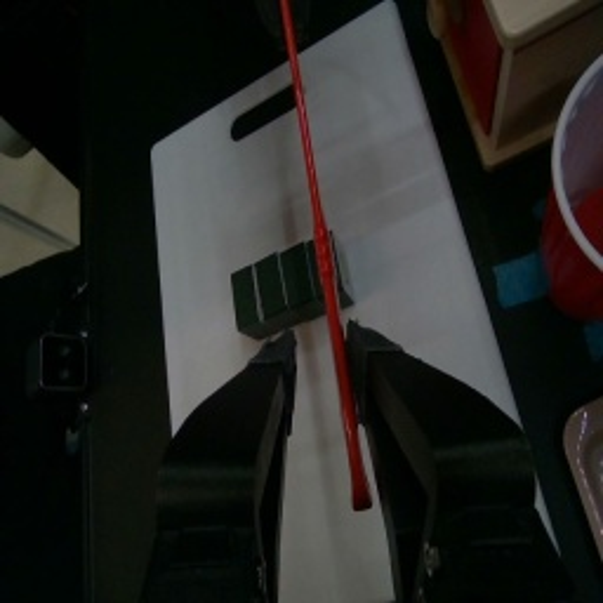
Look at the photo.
From the camera, how far is the sushi roll located at (288, 288) in metres? -> 0.297 m
From the camera, how far is the spot at pixel (580, 406) in metres? -> 0.243 m
From the camera, how far is the spot at pixel (375, 568) in metres? -> 0.264 m
From the camera, how far is the spot at pixel (267, 326) in metres? -> 0.311 m
From the camera, how far is the spot at pixel (441, 547) in metres? -> 0.074 m
From the camera, how far is the spot at pixel (375, 151) in metres? -> 0.336 m
Of the spot at pixel (345, 48) and the spot at pixel (462, 557), which lies nearer to the camera? -> the spot at pixel (462, 557)
